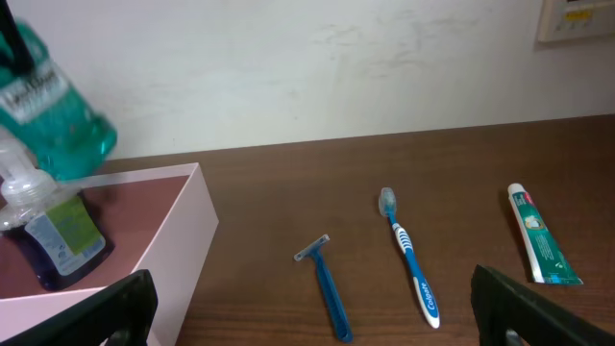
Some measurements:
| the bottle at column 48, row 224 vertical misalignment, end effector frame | down 11.5 cm |
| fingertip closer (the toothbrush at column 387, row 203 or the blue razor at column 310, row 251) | the blue razor |
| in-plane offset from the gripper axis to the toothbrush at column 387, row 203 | right 10.1 cm, down 12.4 cm |
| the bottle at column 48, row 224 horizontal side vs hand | left |
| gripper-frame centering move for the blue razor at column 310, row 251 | right 0.5 cm, down 15.3 cm |
